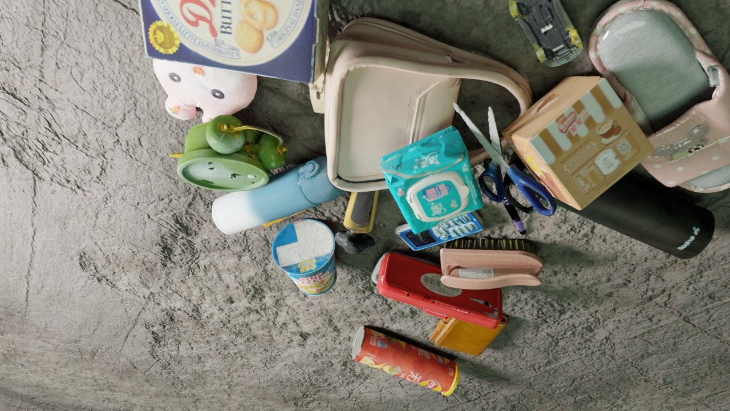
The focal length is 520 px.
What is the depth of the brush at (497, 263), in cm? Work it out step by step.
Edge pixels: (440, 263), (542, 263)
Physical span across the line of sight ≈ 15.0 cm
Span in pixels = 542 − 440 = 102 px
Depth = focal length × physical span ÷ span in pixels = 520 × 15.0 ÷ 102 = 76.5 cm
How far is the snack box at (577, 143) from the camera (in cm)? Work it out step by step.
Edge pixels: (534, 176), (623, 103)
Physical span across the line of sight ≈ 11.8 cm
Span in pixels = √((623 − 534)² + (176 − 103)²) = 115 px
Depth = focal length × physical span ÷ span in pixels = 520 × 11.8 ÷ 115 = 53.4 cm
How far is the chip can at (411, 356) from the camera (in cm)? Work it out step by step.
Edge pixels: (352, 340), (458, 381)
Physical span across the line of sight ≈ 22.8 cm
Span in pixels = √((458 − 352)² + (381 − 340)²) = 114 px
Depth = focal length × physical span ÷ span in pixels = 520 × 22.8 ÷ 114 = 104.0 cm
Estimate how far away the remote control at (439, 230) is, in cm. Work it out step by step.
Edge pixels: (396, 233), (481, 219)
Physical span across the line of sight ≈ 12.6 cm
Span in pixels = √((481 − 396)² + (233 − 219)²) = 86 px
Depth = focal length × physical span ÷ span in pixels = 520 × 12.6 ÷ 86 = 76.2 cm
